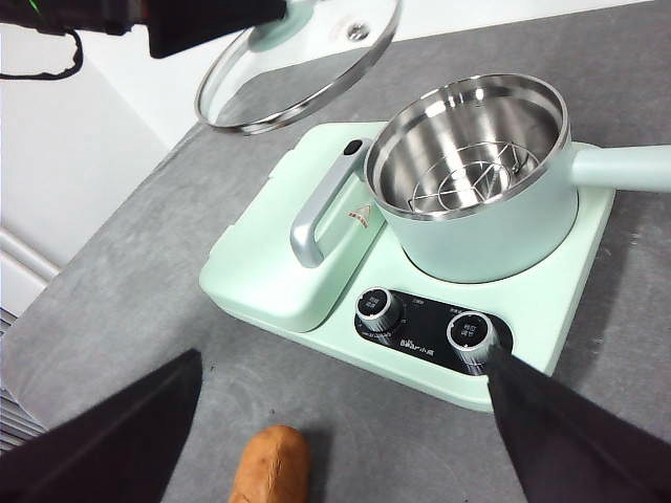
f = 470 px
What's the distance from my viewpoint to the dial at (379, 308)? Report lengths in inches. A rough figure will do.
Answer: That's 15 inches.
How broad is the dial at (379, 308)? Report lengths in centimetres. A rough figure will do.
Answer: 4 centimetres or so.
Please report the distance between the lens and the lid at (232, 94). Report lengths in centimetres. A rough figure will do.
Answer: I'd estimate 40 centimetres.
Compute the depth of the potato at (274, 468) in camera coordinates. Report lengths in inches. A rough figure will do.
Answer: It's roughly 14 inches from the lens.
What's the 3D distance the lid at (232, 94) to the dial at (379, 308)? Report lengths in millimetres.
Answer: About 215 millimetres apart.
